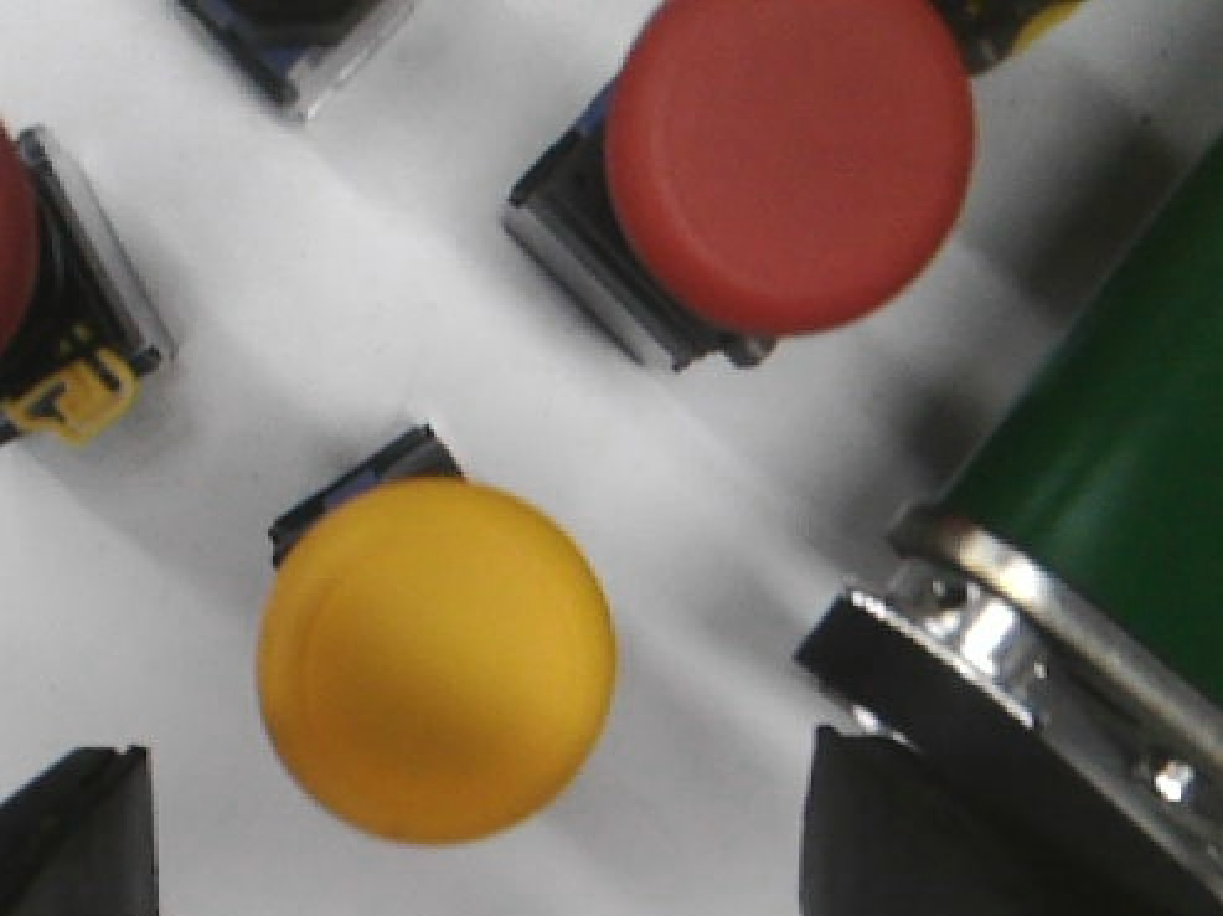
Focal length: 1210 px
(1) Tell me if the yellow domed button near 435,669 is up or down from the glossy red domed button near 787,150 in this photo.
Solution: down
(2) Please say whether the yellow domed button near 435,669 is too wide for gripper fingers that open to 2.7 cm. True or false?
Solution: True.
(3) The yellow domed button near 435,669 doesn't move. Which way, right or left, does the glossy red domed button near 787,150 need to travel in the image to reach it?
Solution: left
